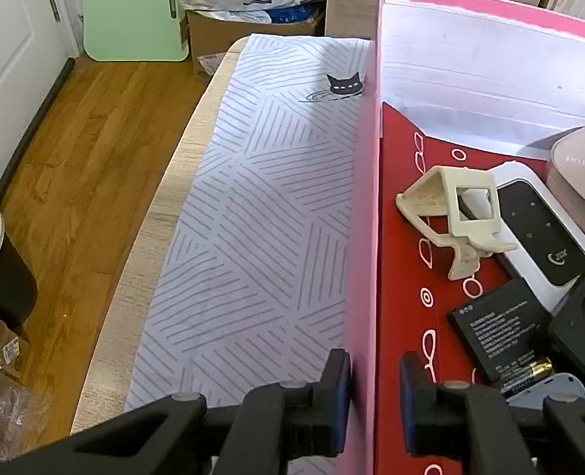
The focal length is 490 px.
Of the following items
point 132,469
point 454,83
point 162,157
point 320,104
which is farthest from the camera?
point 162,157

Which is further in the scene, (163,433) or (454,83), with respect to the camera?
(454,83)

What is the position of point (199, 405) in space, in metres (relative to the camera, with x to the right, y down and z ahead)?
(-0.018, 0.031, 0.087)

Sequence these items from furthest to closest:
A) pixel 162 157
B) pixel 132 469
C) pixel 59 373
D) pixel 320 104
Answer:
pixel 162 157, pixel 59 373, pixel 320 104, pixel 132 469

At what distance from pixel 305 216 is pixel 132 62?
56.88 inches

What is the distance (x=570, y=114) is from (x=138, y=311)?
0.29m

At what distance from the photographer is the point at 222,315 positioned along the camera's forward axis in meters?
0.25

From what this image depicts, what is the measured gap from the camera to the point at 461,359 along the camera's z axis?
0.22 metres

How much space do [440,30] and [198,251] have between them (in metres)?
0.19

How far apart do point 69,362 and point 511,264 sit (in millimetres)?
991

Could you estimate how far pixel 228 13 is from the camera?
3.931ft

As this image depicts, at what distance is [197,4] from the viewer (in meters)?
1.16

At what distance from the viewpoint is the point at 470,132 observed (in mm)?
304

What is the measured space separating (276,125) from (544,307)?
0.20 metres

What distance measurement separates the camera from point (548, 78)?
0.27 meters

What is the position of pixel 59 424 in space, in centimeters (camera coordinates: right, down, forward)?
(-50.2, 38.1, 90.8)

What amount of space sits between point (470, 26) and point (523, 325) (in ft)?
0.56

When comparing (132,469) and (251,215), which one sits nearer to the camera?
(132,469)

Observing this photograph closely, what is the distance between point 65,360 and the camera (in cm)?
98.5

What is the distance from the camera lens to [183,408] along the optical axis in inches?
3.37

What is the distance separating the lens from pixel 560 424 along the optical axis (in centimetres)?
7.0

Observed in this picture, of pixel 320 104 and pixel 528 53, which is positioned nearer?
pixel 528 53

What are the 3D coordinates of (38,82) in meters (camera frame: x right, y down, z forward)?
(-0.800, -0.468, 1.339)
